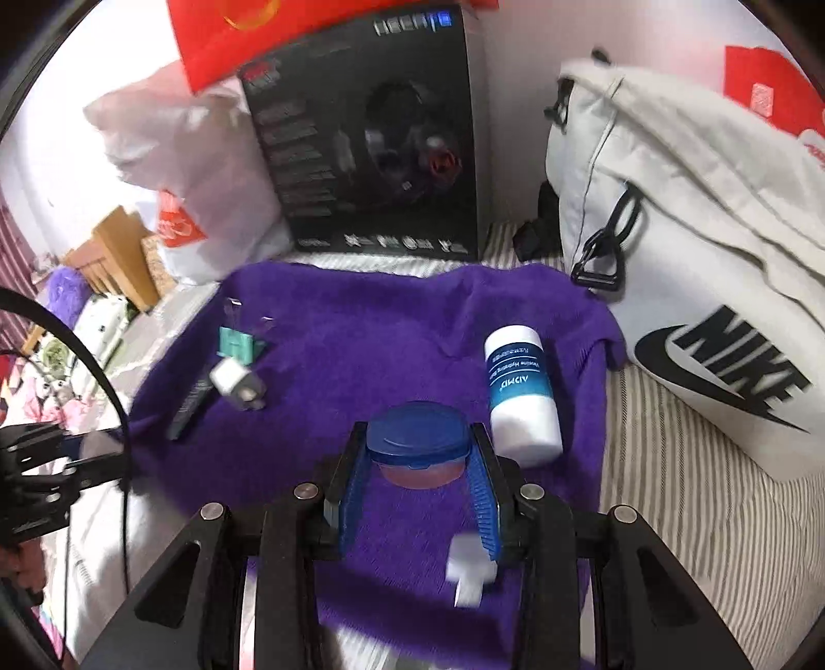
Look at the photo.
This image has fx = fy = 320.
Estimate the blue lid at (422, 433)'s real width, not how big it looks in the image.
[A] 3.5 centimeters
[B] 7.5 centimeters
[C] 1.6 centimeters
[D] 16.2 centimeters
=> A
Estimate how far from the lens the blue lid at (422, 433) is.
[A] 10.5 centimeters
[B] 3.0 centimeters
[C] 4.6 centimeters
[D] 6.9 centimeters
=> A
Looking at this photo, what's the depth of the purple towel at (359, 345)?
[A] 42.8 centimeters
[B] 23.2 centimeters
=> B
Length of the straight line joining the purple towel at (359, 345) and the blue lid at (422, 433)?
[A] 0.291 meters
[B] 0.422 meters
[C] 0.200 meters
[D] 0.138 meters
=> D
